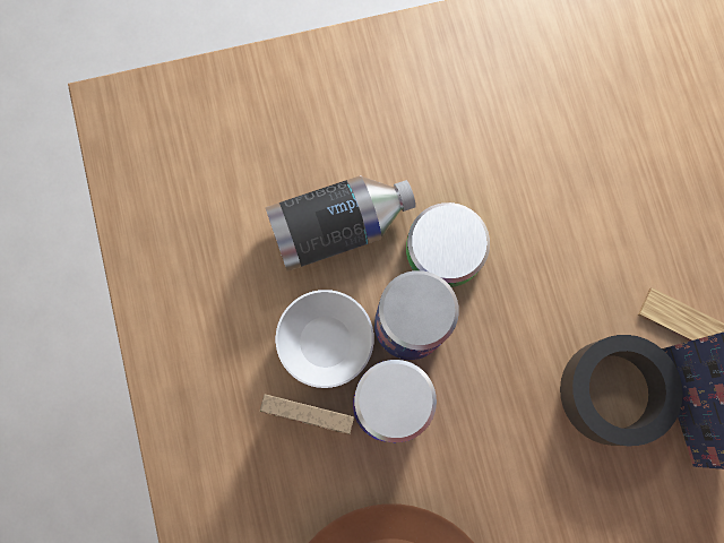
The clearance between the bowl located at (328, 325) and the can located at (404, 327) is 0.4 cm.
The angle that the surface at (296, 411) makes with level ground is 0°.
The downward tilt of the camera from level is 79°.
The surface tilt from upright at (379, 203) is 52°.
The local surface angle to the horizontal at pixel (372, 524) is 19°.
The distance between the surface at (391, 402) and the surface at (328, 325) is 14.7 cm.
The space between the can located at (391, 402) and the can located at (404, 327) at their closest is 1.2 cm.
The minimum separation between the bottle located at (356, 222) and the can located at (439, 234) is 0.8 cm.
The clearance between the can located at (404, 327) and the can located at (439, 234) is 1.1 cm.
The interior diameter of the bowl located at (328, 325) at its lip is 9.4 cm.
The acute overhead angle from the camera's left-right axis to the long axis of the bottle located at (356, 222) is 20°.
